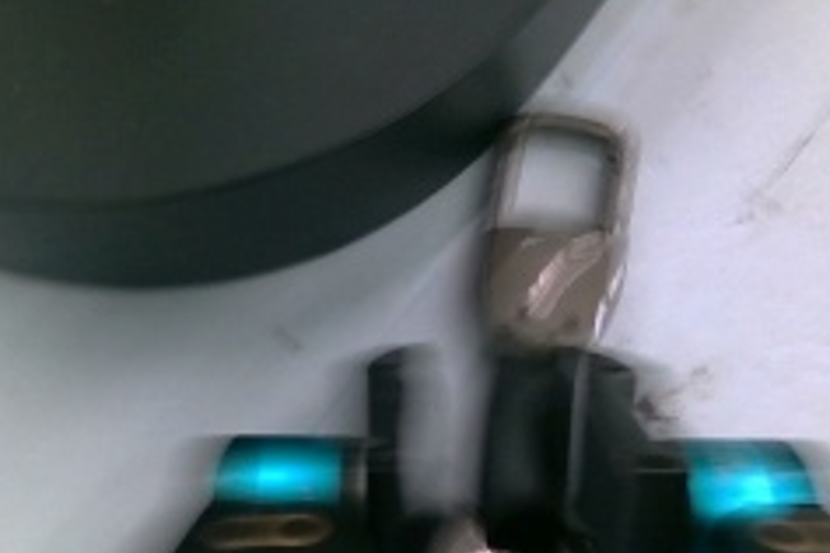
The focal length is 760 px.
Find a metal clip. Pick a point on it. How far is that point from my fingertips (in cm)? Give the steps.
Where the fingertips would meet: at (485, 424), depth ≈ 11.4 cm
Metal clip: at (558, 260), depth ≈ 11.2 cm
Forward = object depth - fingertip depth = 11.2 - 11.4 = -0.2 cm
Right of the fingertips ≈ 1.1 cm
Down from the fingertips ≈ -2.4 cm
Straight-line distance = √(forward² + right² + down²) = √((-0.2)² + 1.1² + (-2.4)²) = 2.6 cm
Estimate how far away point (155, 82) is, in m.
0.124
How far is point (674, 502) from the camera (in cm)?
7.6
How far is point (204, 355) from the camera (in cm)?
11.5
